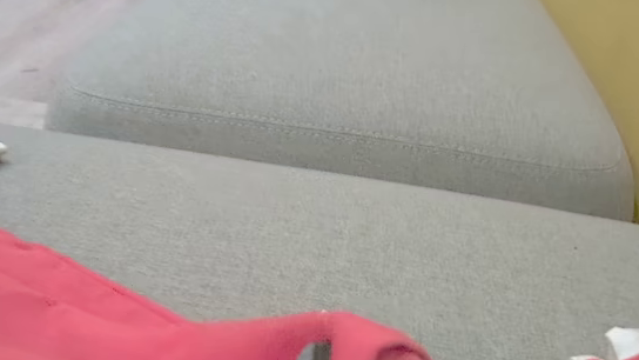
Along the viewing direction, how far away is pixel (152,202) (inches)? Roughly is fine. roughly 12 inches
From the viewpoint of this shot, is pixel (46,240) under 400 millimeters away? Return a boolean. true
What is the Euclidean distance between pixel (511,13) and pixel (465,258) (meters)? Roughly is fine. roughly 0.58 meters
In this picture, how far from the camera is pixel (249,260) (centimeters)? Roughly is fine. roughly 27 centimeters
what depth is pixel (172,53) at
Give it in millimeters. roughly 570 millimeters
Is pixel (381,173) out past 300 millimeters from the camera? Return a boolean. true
